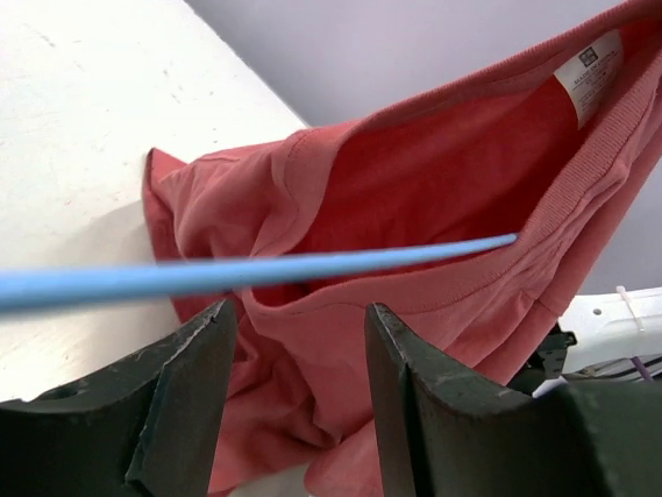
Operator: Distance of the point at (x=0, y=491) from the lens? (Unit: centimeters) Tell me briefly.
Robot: About 4.5 cm from the camera.
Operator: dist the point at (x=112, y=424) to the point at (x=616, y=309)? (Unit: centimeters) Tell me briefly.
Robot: About 47.0 cm, straight-line.
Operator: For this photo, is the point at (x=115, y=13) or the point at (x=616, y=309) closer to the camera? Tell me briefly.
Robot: Closer: the point at (x=616, y=309)
